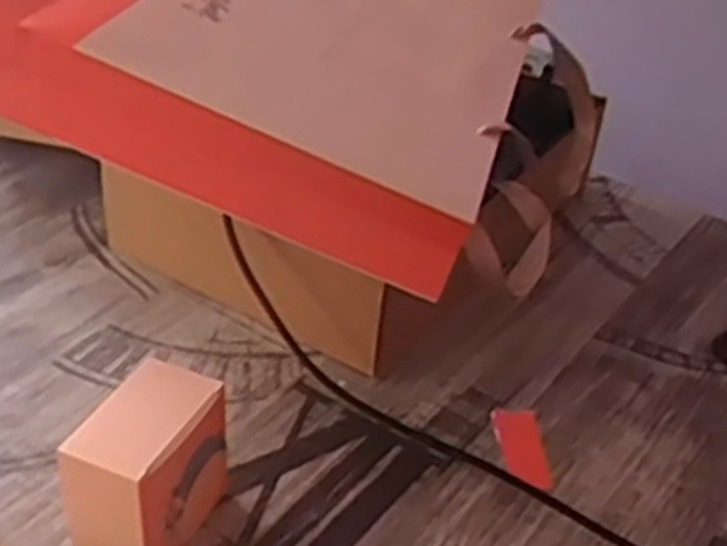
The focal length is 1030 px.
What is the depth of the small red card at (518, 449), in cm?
66.2
